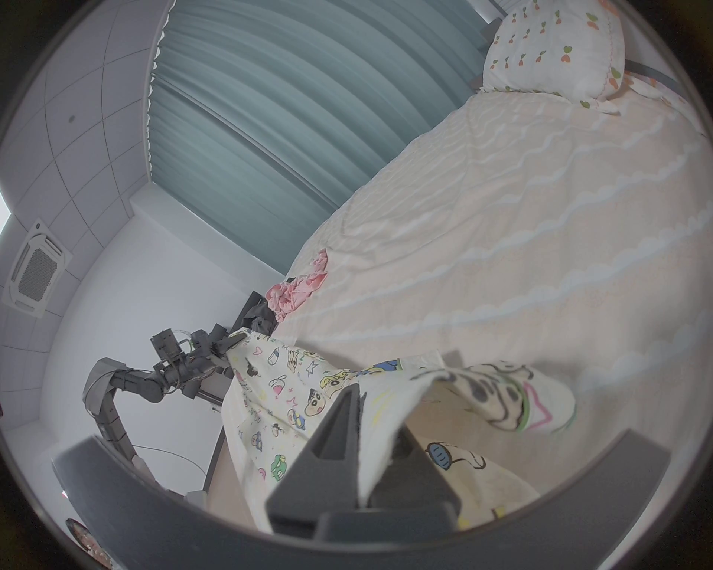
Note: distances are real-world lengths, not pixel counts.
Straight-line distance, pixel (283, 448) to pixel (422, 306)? 30.8 centimeters.
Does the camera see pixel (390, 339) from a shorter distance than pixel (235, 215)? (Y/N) Y.
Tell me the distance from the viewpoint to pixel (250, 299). 245.9 centimeters.
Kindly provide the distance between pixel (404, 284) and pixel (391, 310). 4.5 centimeters.
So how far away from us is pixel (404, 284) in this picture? 28.1 centimeters.
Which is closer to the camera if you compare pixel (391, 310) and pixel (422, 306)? Pixel (422, 306).
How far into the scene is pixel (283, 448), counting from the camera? 24.0 centimeters.
